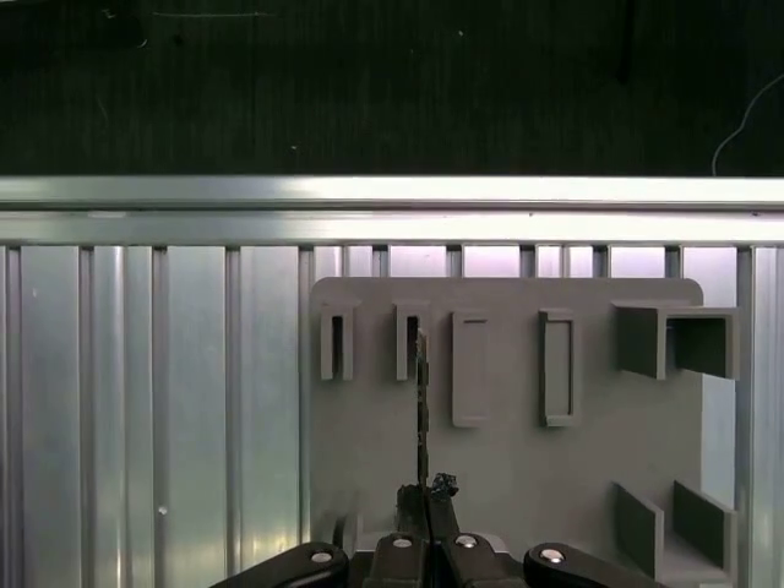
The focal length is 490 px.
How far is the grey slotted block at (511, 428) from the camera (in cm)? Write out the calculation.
Actual span ≈ 20.7 cm
Edges: (309, 426), (699, 430)
Span in pixels = √((699 - 309)² + (430 - 426)²) = 390 px
Distance from the camera = focal length · actual span / span in pixels = 490 · 20.7 / 390 = 26.0 cm
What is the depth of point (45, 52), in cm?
104.0
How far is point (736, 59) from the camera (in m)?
1.068
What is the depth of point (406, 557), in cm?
10.2
